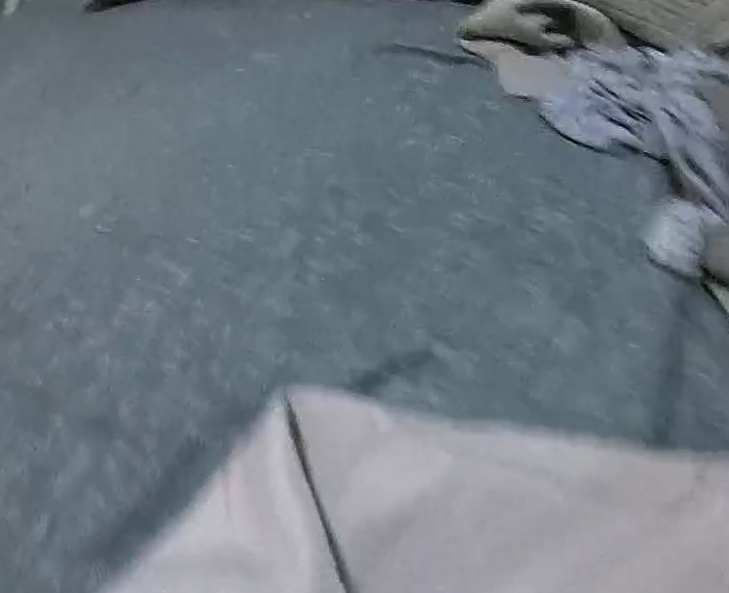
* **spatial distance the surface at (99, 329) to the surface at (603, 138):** 299 mm
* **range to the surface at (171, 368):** 249 mm
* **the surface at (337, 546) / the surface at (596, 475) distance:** 83 mm
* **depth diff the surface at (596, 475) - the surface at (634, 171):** -158 mm
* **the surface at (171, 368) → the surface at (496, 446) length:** 133 mm
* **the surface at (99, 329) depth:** 270 mm
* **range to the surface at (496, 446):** 191 mm
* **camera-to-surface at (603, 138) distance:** 365 mm
